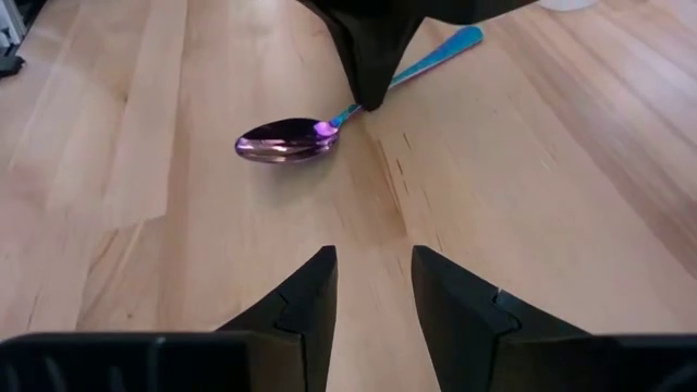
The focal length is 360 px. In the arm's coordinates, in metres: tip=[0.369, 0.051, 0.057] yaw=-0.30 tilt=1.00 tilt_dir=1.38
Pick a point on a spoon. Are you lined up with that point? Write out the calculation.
Spoon: at (285, 141)
Spot straight below the gripper: (395, 331)
Error right in the picture: about -0.057 m
Error up in the picture: about 0.105 m
Picture right, in the arm's axes = (cos(yaw), sin(yaw)) = (cos(-0.30), sin(-0.30)) = (0.955, -0.296)
Picture up, in the arm's axes = (-sin(yaw), cos(yaw)) = (0.296, 0.955)
Move = error right * picture right + error up * picture up = -0.057 * (0.955, -0.296) + 0.105 * (0.296, 0.955) = (-0.023, 0.117) m
Target = tip + move = (0.369, 0.051) + (-0.023, 0.117) = (0.346, 0.168) m
Length of the move = sqrt((-0.023)^2 + 0.117^2) = 0.119 m
Lined up (within 0.02 m)? 0.119 >= 0.02, so no
